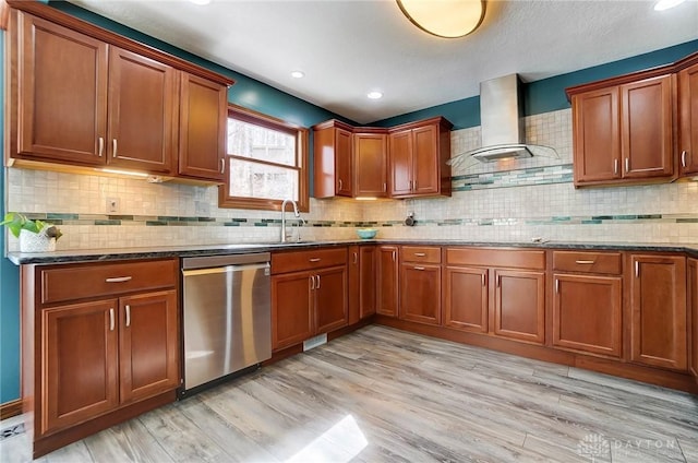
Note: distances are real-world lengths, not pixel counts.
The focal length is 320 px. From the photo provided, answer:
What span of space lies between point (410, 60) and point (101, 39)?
2.26m

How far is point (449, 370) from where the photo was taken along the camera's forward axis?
254 cm

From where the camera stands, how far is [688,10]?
7.33 feet

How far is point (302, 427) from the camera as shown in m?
1.81

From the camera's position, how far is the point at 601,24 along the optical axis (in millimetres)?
2367

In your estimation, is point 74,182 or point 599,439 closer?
point 599,439

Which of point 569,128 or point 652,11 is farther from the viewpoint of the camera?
point 569,128

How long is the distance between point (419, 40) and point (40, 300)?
9.54 feet

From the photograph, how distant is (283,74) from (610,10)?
8.43 ft

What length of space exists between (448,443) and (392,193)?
281 centimetres

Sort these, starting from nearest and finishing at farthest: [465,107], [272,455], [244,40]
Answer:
[272,455]
[244,40]
[465,107]

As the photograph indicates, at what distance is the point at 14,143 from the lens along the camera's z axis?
171 centimetres

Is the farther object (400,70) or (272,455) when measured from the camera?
(400,70)

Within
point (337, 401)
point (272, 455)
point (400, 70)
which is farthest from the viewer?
point (400, 70)

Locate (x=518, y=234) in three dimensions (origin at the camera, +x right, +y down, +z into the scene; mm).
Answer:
(1775, 29, 3396)

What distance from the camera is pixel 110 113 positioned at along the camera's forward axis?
2.00m

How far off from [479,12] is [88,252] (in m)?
2.63

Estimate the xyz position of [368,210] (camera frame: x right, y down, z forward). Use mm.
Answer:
(270, -301, 4590)

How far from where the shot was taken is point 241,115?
3145 mm

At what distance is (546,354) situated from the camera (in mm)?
2740

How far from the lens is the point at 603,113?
2709mm

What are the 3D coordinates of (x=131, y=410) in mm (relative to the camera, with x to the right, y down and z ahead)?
(-1261, 1033, 1880)

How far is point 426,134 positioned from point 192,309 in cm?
297
